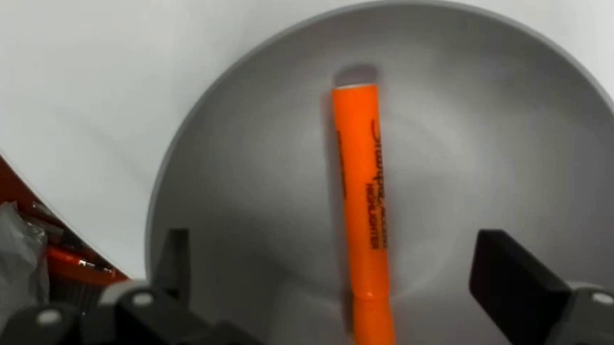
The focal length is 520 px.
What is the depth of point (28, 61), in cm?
22.8
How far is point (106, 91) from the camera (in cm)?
23.1
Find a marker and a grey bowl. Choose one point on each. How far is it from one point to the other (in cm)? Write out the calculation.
Marker: at (364, 209), depth ≈ 20.1 cm
Grey bowl: at (542, 160), depth ≈ 20.3 cm
Offset across the image ≈ 7.2 cm
Depth offset = 20.3 - 20.1 = 0.2 cm
Straight-line distance = sqrt(offset across the image^2 + depth offset^2) = sqrt(7.2^2 + 0.2^2) = 7.2 cm
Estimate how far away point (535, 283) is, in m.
0.127
